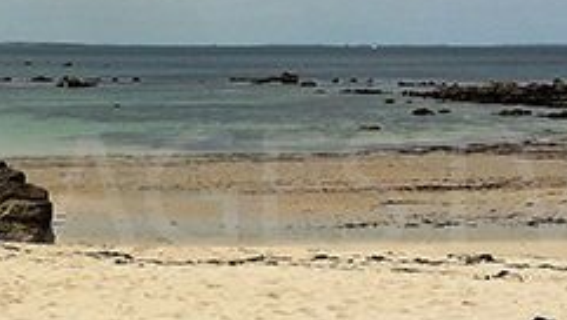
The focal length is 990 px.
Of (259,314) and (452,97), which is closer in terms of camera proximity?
(259,314)

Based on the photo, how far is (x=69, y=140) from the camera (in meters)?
33.0

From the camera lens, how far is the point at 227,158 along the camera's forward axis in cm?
2781

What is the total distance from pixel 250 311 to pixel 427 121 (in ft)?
112

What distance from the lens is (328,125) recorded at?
1572 inches

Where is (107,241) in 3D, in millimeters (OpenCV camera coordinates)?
(-2755, 1270, 15203)

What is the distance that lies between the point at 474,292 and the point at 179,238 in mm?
7018

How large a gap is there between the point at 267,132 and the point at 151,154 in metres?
8.53

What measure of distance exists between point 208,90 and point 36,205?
5348 cm

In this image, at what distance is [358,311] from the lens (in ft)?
27.4

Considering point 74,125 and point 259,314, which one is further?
point 74,125

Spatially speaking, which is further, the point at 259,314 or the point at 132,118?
the point at 132,118

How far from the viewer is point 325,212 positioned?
18.3 m

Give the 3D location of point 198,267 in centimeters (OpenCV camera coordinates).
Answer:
(-92, 116, 1062)

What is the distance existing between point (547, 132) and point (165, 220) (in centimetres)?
2219

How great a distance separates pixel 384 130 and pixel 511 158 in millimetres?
10106

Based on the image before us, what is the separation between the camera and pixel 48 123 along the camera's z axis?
40.0 meters

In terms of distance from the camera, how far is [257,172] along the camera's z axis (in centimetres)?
2456

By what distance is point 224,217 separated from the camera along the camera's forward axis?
1759cm

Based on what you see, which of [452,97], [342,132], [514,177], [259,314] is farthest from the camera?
[452,97]

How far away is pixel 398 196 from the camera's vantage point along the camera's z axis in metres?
20.5

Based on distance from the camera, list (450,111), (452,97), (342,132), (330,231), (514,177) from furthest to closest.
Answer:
1. (452,97)
2. (450,111)
3. (342,132)
4. (514,177)
5. (330,231)

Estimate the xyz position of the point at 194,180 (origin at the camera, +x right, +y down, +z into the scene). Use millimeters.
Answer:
(-2103, 470, 23023)
